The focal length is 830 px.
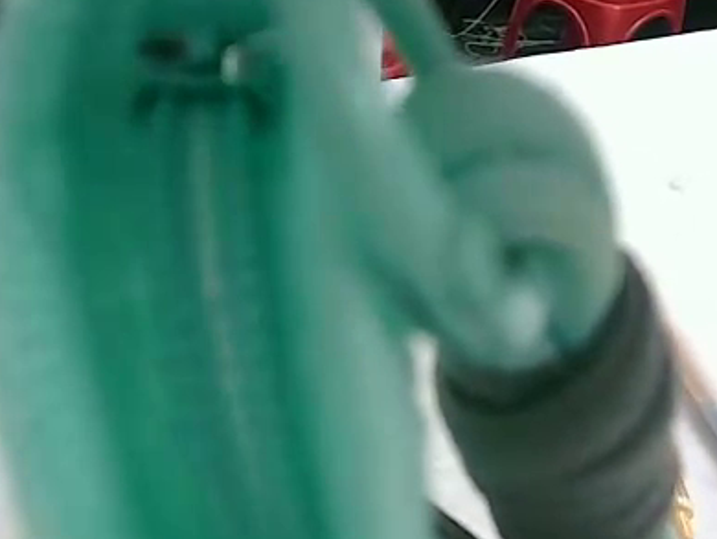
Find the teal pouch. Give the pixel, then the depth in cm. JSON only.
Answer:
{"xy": [199, 376], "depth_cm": 7.9}

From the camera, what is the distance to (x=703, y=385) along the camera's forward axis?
322mm

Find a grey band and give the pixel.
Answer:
(565, 431)

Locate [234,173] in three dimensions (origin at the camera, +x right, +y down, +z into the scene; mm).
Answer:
(-12, -9, 80)

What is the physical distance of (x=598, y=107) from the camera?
508 mm

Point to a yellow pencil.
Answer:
[684, 503]

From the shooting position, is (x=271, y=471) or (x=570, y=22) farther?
(x=570, y=22)

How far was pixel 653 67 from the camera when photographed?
21.86 inches

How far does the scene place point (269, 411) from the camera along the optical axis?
80 millimetres

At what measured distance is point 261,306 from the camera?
80 mm

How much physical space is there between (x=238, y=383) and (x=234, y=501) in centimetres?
1.1

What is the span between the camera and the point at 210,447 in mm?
79

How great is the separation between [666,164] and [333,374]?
41.9 centimetres

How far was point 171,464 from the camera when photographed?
78 mm

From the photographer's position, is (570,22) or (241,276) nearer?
(241,276)

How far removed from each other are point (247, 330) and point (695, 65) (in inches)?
21.66

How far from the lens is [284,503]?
0.262ft

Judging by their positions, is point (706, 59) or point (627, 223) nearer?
point (627, 223)

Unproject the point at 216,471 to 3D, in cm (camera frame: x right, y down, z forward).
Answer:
(-1.4, 2.0, 7.9)
